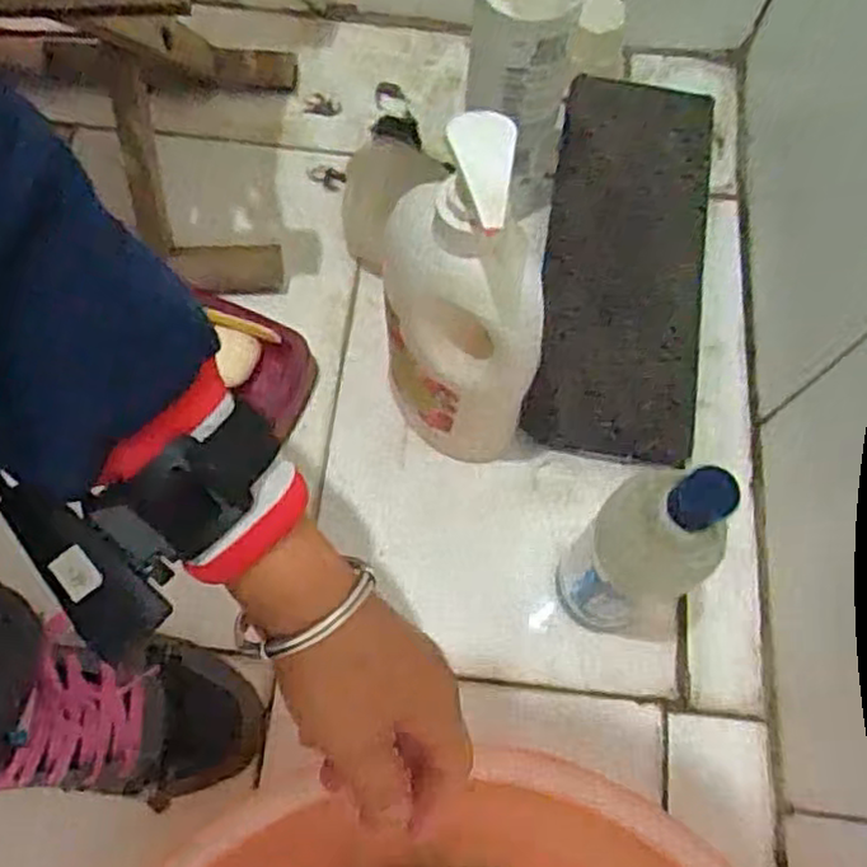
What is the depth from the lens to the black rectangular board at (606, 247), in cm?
61.6
